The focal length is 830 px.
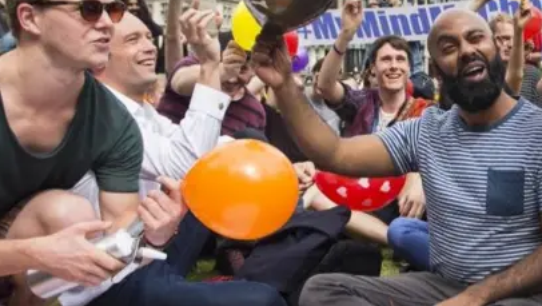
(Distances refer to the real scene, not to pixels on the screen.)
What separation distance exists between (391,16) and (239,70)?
559 centimetres

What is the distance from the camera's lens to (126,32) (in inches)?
173

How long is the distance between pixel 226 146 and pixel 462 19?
1.26 meters

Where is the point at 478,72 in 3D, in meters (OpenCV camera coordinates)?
(0.91, -0.35, 3.63)

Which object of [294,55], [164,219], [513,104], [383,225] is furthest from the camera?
[294,55]

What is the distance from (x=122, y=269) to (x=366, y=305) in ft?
4.10

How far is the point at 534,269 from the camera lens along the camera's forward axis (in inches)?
133

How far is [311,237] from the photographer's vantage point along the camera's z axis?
4730 millimetres

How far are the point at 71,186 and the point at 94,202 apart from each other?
288 millimetres

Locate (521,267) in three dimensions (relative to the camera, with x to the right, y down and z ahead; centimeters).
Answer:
(102, 47, 340)

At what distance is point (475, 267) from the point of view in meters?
3.54

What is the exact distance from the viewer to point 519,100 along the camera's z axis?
3697mm

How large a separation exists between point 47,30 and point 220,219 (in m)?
0.98

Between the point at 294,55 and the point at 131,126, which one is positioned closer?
the point at 131,126

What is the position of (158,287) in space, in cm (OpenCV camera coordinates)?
(-53, 63, 392)

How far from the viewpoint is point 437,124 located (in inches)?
150

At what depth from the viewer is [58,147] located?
312 centimetres

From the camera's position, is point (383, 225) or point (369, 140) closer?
point (369, 140)

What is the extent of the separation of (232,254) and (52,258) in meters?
2.77

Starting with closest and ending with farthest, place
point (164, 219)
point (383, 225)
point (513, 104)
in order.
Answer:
point (164, 219)
point (513, 104)
point (383, 225)

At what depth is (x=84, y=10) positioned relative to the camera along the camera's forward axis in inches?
120

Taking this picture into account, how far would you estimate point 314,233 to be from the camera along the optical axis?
476 centimetres

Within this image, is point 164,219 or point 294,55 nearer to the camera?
point 164,219
